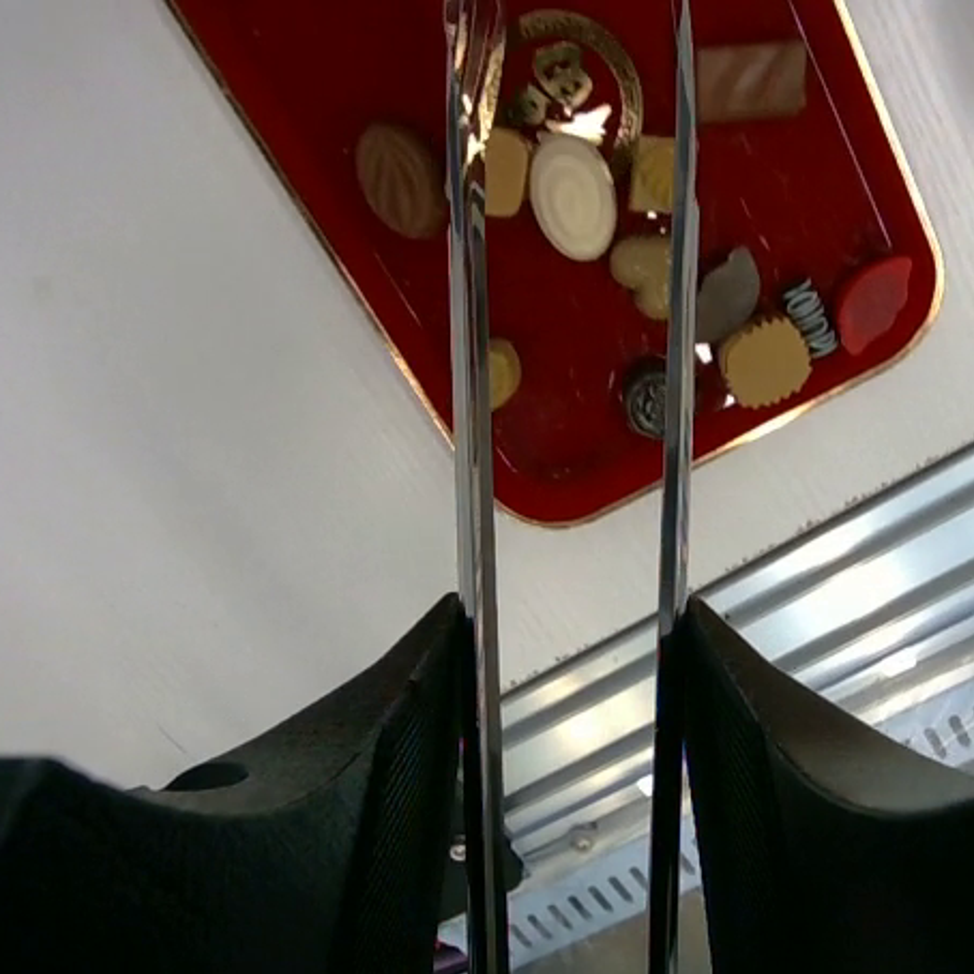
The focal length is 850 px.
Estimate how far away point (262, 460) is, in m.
0.309
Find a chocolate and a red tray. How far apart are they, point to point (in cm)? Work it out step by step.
Chocolate: at (747, 84), depth ≈ 24.5 cm
Red tray: at (814, 192), depth ≈ 26.9 cm
Difference across the image ≈ 3.4 cm
Depth difference = 26.9 - 24.5 = 2.4 cm
Straight-line distance = sqrt(difference across the image^2 + depth difference^2) = sqrt(3.4^2 + 2.4^2) = 4.2 cm
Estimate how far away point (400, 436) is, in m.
0.305
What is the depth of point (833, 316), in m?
0.277
